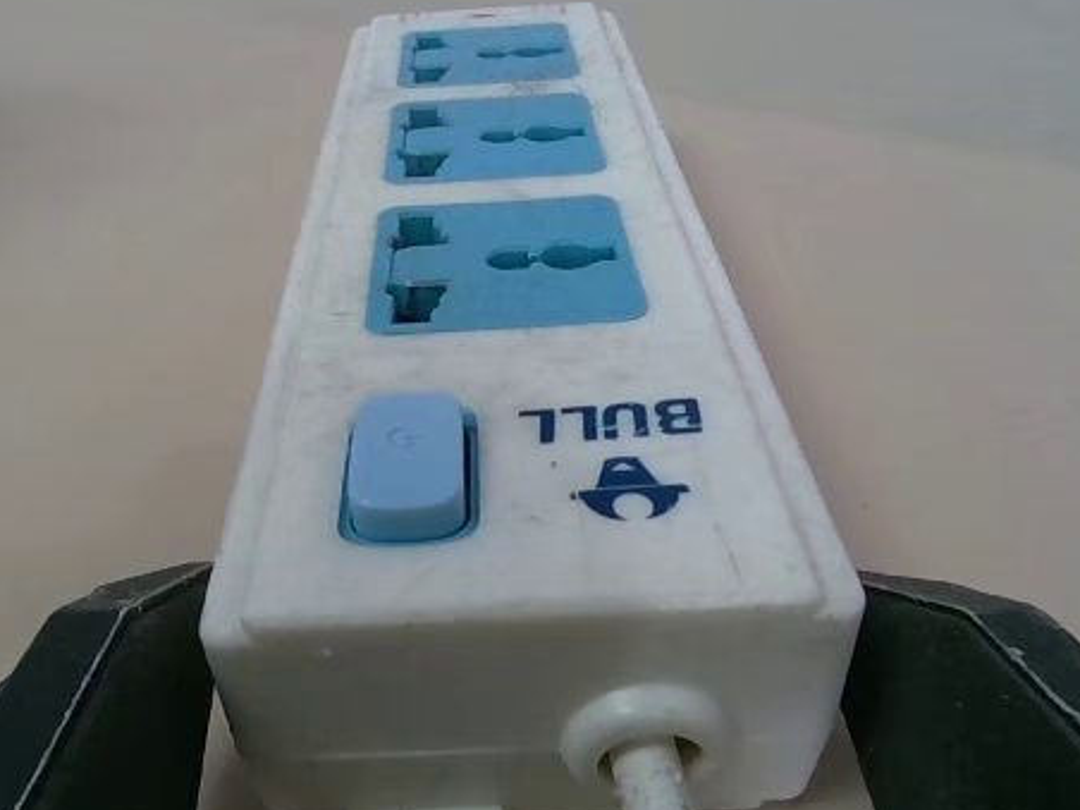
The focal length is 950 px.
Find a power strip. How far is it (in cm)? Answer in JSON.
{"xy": [531, 541], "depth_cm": 7.9}
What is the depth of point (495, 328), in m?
0.103
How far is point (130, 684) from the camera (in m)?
0.073
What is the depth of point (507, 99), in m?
0.150
